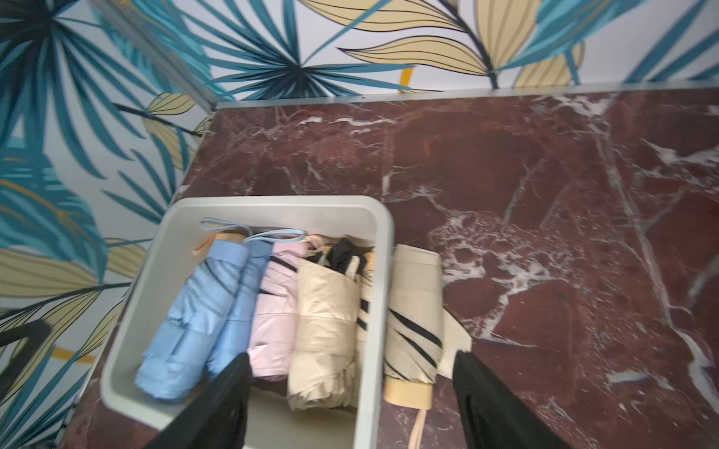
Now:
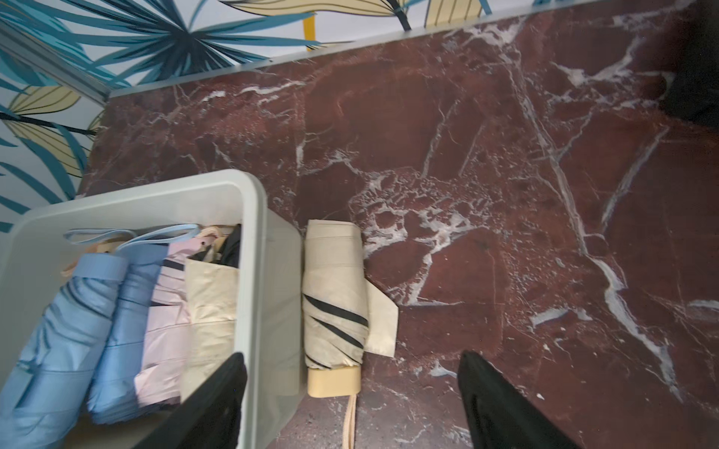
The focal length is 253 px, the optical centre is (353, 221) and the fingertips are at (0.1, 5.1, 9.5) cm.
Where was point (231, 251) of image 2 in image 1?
[340, 260]
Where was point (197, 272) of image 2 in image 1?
[314, 273]
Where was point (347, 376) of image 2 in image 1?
[421, 391]
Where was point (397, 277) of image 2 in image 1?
[472, 310]
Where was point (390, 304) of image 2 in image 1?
[464, 334]
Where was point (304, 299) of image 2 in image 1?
[390, 313]
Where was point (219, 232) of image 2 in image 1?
[321, 241]
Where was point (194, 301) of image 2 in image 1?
[310, 296]
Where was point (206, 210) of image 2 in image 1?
[312, 220]
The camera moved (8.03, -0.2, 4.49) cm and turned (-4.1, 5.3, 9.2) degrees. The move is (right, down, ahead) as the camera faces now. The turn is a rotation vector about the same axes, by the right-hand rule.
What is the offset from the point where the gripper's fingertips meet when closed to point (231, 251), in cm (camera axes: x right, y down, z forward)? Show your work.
Same point in image 1: (340, 260)
Lens distortion: small
With the camera's turn undone = (340, 260) rotated by (4.1, -5.3, -9.2) degrees = (322, 245)
Disparity in x = 322 - 231 = 91 px
Pixels from centre = 322 - 353 = -31 px
Depth = (focal length * move right - pixels from centre * move ahead) / disparity = (253 * 8.03 - (-31) * 4.49) / 91 = (2031.59 - (-139.19)) / 91 = 2170.78 / 91 = 23.9 cm
Right of the camera = (x - centre x) * depth / focal length = (231 - 353) * 23.9 / 253 = -11.5 cm
Down from the camera = (y - centre y) * depth / focal length = (251 - 221) * 23.9 / 253 = 2.8 cm
Offset = (right, down, depth) - fingertips = (-11.5, 2.8, 23.9) - (0.1, 5.1, 9.5) = (-11.6, -2.3, 14.4) cm
Between the fingers? no
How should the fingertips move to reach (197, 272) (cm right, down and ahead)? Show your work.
Same point in image 1: (314, 273)
Lens distortion: small
With the camera's turn undone = (314, 273) rotated by (4.1, -5.3, -9.2) degrees = (298, 263)
Disparity in x = 298 - 197 = 101 px
Pixels from centre = 298 - 353 = -55 px
Depth = (focal length * move right - pixels from centre * move ahead) / disparity = (253 * 8.03 - (-55) * 4.49) / 101 = (2031.59 - (-246.95)) / 101 = 2278.54 / 101 = 22.6 cm
Right of the camera: about -13.9 cm
Down from the camera: about 4.3 cm
Offset = (right, down, depth) - fingertips = (-13.9, 4.3, 22.6) - (0.1, 5.1, 9.5) = (-14.0, -0.8, 13.1) cm
Between the fingers? no
